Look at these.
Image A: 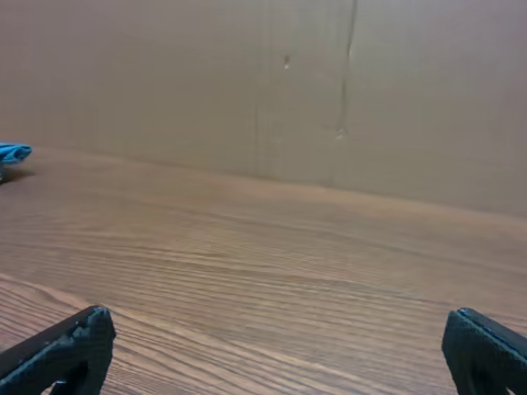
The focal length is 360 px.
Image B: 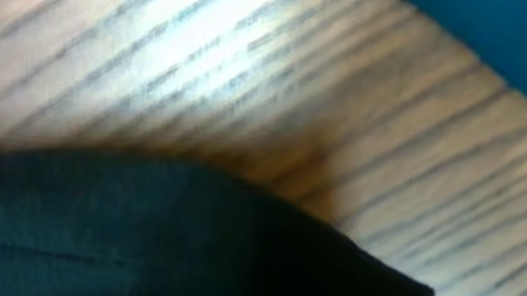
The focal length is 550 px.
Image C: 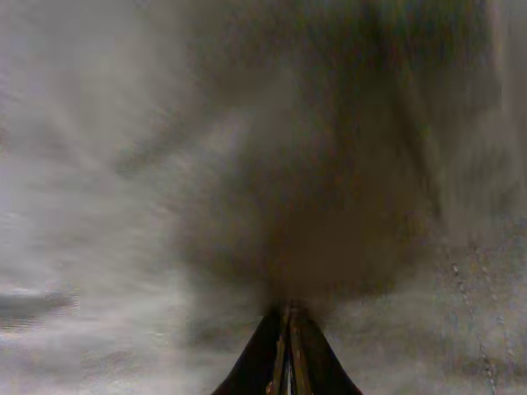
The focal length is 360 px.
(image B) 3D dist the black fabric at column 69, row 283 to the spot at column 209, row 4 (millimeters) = 87
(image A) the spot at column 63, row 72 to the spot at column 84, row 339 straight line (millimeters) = 802
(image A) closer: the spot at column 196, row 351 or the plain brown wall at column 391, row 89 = spot at column 196, row 351
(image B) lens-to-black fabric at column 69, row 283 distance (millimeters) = 165
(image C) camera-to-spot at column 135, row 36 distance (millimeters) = 82
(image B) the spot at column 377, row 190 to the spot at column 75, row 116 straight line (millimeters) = 84
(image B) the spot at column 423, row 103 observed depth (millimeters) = 145
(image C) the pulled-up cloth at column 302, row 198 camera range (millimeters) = 87
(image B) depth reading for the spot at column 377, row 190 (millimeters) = 151
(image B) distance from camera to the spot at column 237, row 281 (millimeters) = 159
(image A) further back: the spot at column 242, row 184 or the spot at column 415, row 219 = spot at column 242, row 184
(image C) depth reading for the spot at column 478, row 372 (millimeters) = 97
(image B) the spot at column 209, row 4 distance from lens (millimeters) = 144
